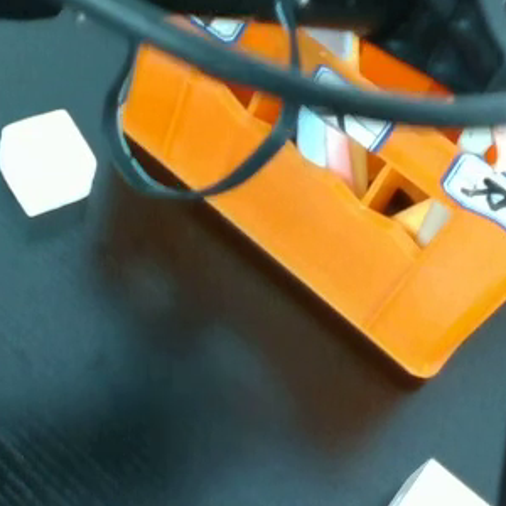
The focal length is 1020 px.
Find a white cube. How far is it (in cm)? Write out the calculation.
Pixel: (48, 164)
Edges: (30, 119), (62, 206)
Apparent size = sqrt((62 - 30)**2 + (206 - 119)**2) = 93 px
Real size ~ 4.4 cm
Distance from the camera = focal length * real size / apparent size = 1020 * 4.4 / 93 = 48.3 cm
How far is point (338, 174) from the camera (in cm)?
43.8
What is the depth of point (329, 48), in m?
0.399
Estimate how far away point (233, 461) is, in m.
0.432
